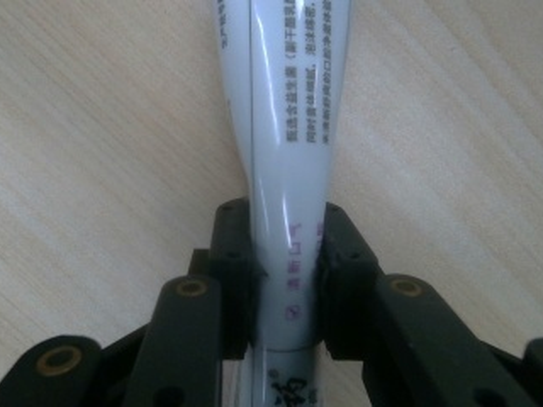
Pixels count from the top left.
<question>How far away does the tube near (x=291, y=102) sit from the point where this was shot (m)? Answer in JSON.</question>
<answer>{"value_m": 0.074}</answer>
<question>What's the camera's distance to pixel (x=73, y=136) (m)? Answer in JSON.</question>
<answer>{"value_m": 0.108}</answer>
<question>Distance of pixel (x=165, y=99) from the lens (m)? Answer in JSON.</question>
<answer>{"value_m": 0.108}</answer>
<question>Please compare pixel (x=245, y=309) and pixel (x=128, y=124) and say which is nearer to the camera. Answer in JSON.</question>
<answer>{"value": "pixel (x=245, y=309)"}</answer>
